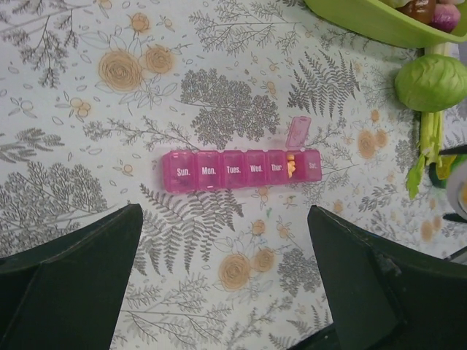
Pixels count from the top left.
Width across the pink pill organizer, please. 3.8 cm.
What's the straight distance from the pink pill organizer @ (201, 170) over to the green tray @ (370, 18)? 31.8 cm.
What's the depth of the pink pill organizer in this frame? 27.9 cm.
